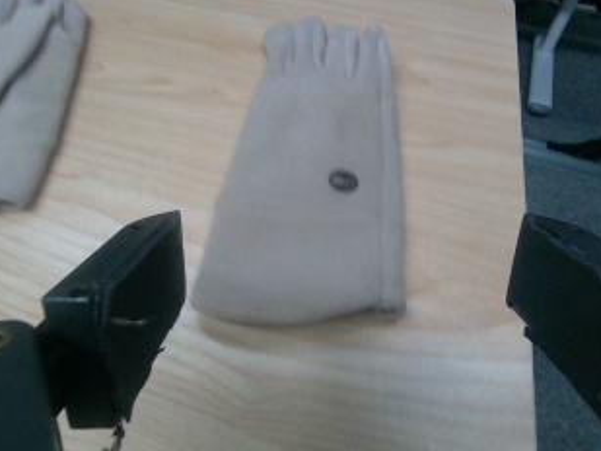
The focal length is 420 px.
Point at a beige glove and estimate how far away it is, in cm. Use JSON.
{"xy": [304, 251], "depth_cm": 18.2}
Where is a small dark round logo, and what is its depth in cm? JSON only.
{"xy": [343, 181], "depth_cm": 20.6}
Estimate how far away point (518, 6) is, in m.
1.72
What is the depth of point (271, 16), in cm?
34.5
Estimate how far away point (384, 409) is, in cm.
15.2
